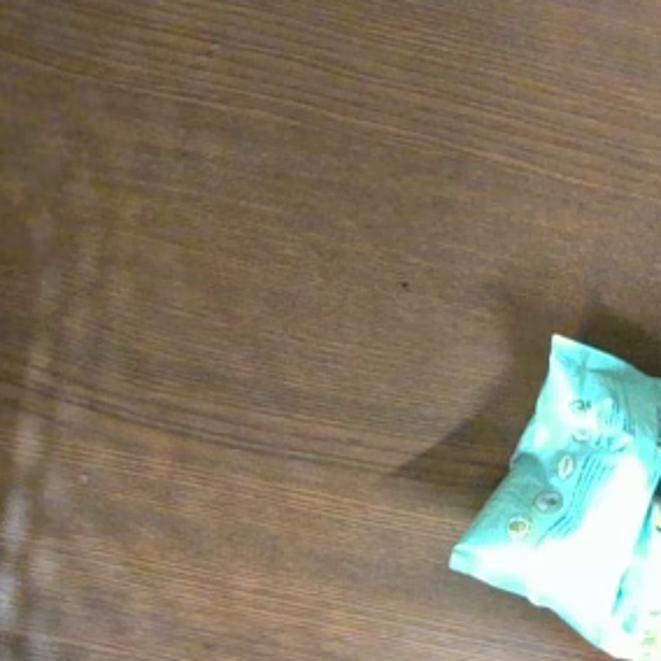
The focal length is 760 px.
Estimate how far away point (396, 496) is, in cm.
37.4
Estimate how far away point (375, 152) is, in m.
0.38
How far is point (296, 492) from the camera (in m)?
0.37
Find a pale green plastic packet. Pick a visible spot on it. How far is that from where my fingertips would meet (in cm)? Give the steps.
Where the fingertips would meet: pixel (354, 544), depth ≈ 9.5 cm
Pale green plastic packet: pixel (552, 541), depth ≈ 33.2 cm
Ahead = object depth − fingertip depth = 33.2 − 9.5 = 23.7 cm
Right of the fingertips ≈ 8.5 cm
Down from the fingertips ≈ 8.3 cm
Total distance = √(ahead² + right² + down²) = √(23.7² + 8.5² + 8.3²) = 26.5 cm
